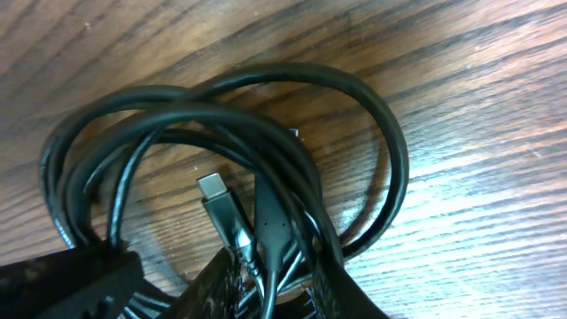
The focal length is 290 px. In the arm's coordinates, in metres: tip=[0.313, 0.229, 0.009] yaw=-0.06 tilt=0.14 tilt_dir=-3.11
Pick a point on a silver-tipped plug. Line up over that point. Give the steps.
Silver-tipped plug: pixel (211, 188)
Spot straight below the gripper: (281, 259)
Offset right in the image ≈ -0.023 m
Offset up in the image ≈ 0.024 m
Image right, in the arm's axes = (cos(yaw), sin(yaw)) = (cos(-0.06), sin(-0.06)) = (0.998, -0.060)
Image up, in the arm's axes = (-sin(yaw), cos(yaw)) = (0.060, 0.998)
Move = offset right · image right + offset up · image up = -0.023 · (0.998, -0.060) + 0.024 · (0.060, 0.998) = (-0.022, 0.025) m
Target = tip + move = (0.313, 0.229) + (-0.022, 0.025) = (0.291, 0.254) m
Length of the move = √((-0.022)² + 0.025²) = 0.033 m
Lined up to begin with (within 0.02 m)? 0.033 ≥ 0.02, so no
